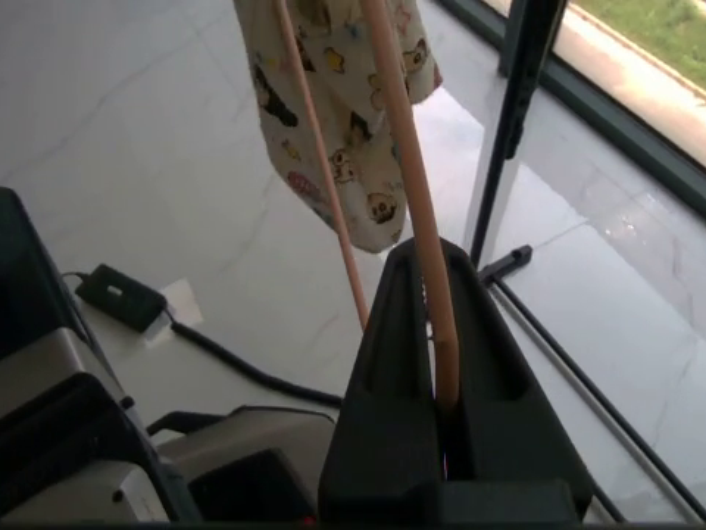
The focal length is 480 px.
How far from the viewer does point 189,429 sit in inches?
30.04

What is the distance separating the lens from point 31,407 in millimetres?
347

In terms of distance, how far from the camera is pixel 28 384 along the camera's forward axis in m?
0.36

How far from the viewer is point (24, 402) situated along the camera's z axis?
0.35m

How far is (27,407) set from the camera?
34.6 centimetres

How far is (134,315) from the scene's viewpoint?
106.3 cm

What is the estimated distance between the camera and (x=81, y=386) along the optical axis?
35.9cm

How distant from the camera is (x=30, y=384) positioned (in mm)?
356

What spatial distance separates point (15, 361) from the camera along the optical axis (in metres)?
0.37
